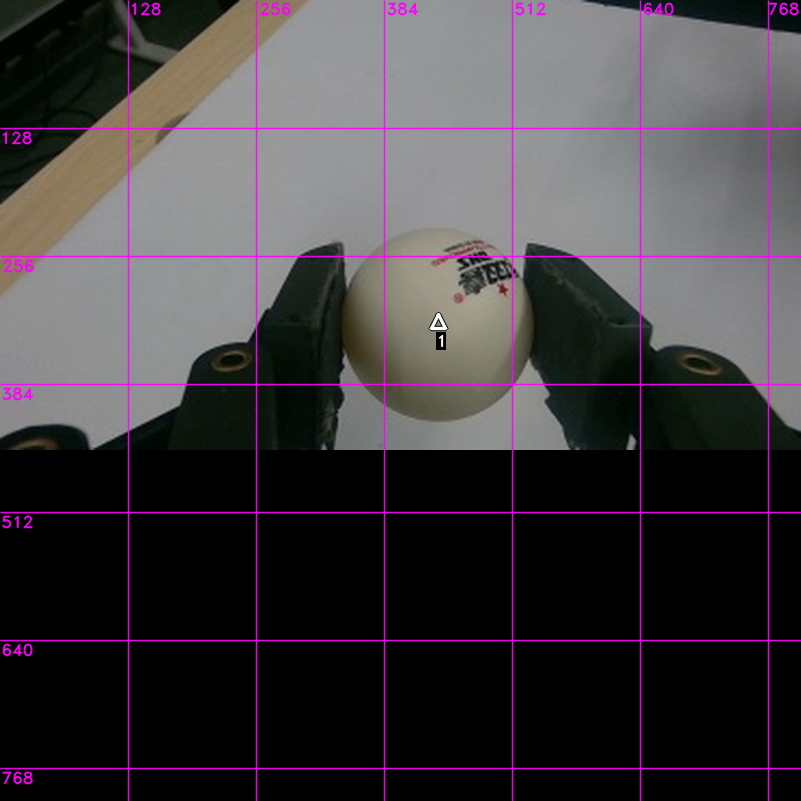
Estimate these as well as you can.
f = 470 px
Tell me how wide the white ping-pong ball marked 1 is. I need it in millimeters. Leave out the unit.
33
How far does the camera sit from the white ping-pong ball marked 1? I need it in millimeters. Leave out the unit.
72
